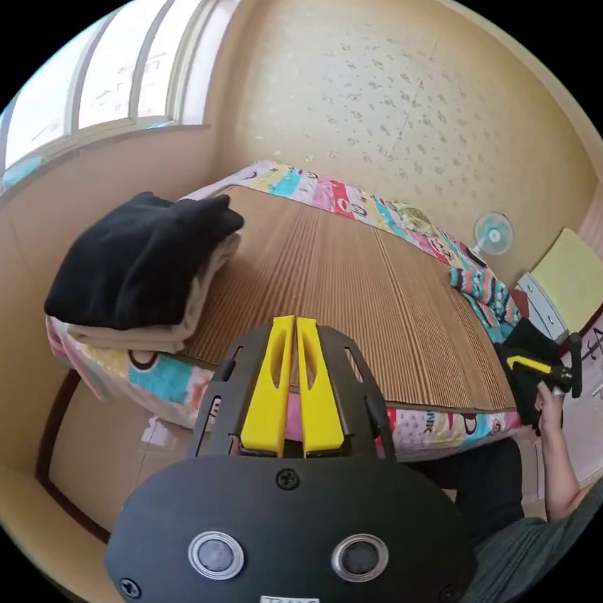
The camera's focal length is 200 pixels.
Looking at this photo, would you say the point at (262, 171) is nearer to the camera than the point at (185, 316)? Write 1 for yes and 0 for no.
0
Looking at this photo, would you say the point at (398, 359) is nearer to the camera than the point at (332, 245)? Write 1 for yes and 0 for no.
1
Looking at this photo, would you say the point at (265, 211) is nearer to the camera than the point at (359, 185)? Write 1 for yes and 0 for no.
1
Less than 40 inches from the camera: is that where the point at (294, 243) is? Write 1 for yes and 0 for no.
1
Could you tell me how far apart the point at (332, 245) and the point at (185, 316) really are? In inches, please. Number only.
24.0
